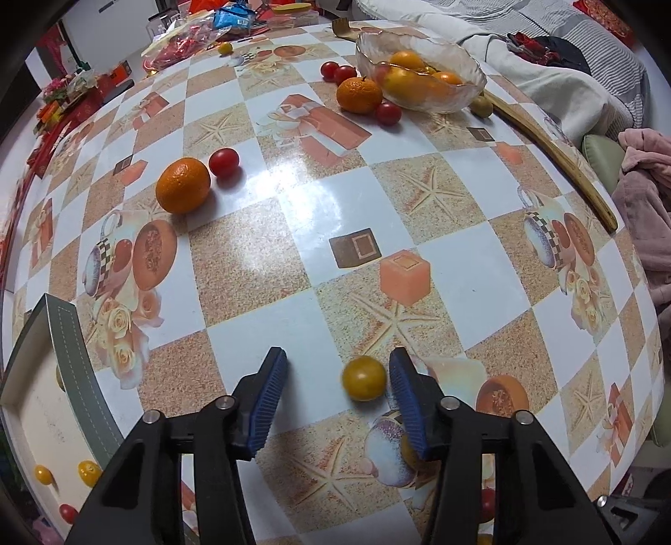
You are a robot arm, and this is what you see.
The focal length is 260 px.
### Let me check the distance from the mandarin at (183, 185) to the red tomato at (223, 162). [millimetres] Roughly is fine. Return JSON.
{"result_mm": 33}

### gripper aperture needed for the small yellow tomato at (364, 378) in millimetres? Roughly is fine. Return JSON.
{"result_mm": 22}

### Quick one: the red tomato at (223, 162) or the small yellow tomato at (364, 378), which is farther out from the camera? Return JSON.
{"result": "red tomato"}

